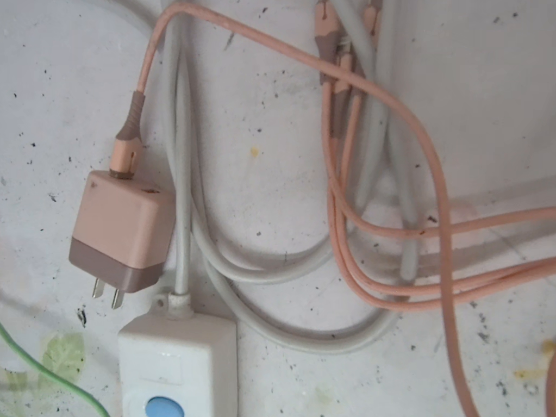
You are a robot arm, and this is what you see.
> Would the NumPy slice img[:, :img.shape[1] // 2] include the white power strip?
yes
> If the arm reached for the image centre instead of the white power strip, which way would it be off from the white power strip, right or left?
right
